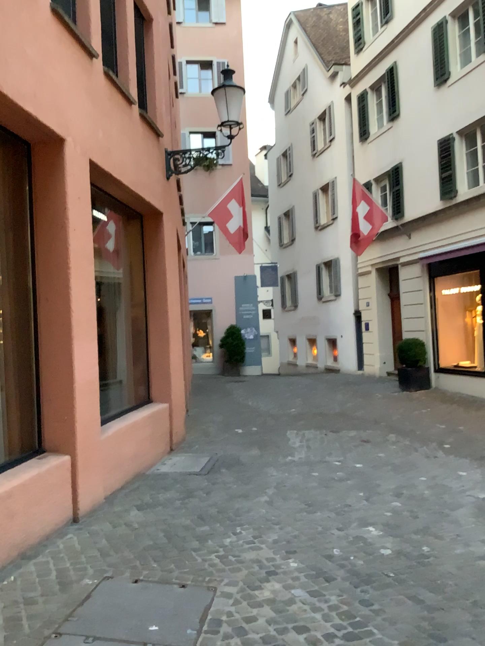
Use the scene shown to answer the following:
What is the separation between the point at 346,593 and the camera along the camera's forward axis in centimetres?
320

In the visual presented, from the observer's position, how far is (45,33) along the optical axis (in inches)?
168

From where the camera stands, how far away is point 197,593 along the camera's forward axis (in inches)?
124

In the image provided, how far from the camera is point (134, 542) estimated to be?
3896 millimetres

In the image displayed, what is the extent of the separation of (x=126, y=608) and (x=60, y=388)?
201 centimetres

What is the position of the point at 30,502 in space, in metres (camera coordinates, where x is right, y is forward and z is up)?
(-1.44, 3.70, -1.27)

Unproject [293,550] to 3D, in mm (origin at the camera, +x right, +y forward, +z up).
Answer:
(363, 3811, -1648)

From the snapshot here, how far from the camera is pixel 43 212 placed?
14.9 feet

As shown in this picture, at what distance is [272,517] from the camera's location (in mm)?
4465

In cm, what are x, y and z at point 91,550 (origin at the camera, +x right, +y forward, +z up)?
(-104, 374, -162)

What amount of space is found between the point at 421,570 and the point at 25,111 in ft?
13.7

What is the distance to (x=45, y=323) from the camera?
4520 millimetres

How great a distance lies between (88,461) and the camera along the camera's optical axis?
464 centimetres

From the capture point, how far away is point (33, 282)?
15.2ft
